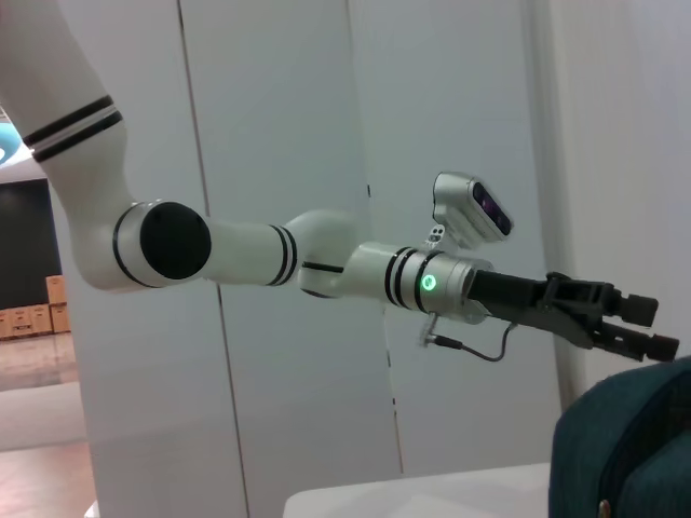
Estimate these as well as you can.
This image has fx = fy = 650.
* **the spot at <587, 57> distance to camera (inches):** 47.8
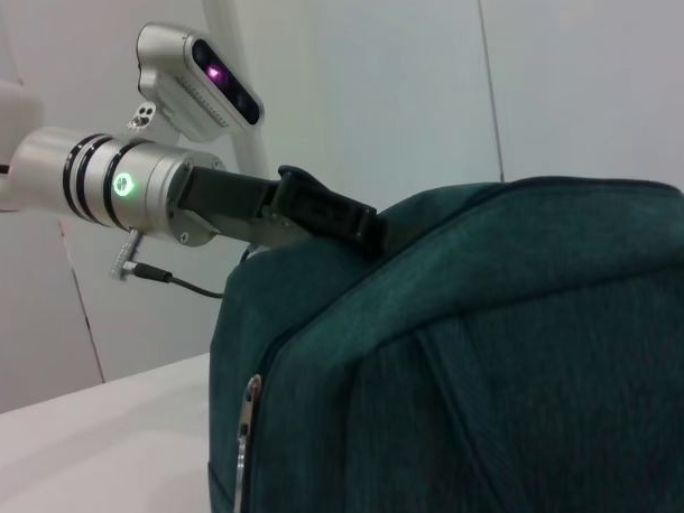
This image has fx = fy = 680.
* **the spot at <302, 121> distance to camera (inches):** 44.1
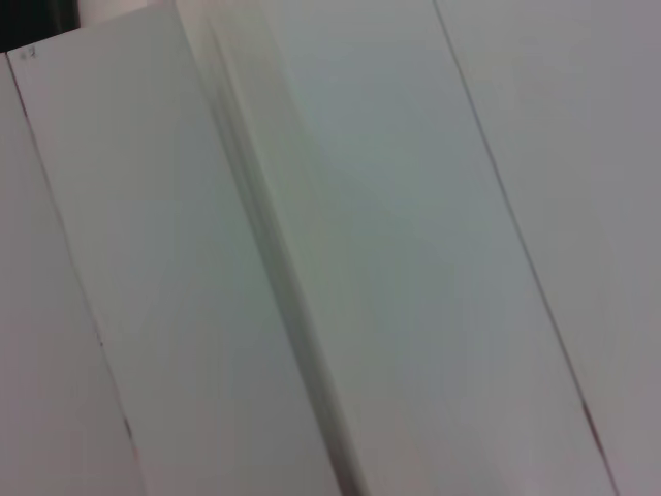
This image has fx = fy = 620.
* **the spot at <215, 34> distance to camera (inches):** 51.6
